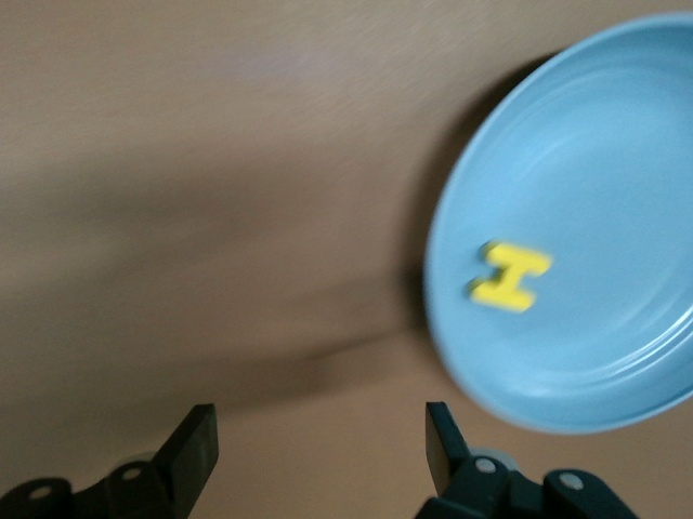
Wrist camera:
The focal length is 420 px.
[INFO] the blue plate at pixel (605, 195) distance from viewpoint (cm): 20.3
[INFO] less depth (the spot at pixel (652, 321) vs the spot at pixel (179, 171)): spot at pixel (179, 171)
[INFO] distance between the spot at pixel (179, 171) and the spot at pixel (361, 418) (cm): 15.5
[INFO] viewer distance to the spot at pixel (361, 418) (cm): 22.6
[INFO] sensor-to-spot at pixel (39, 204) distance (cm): 17.1
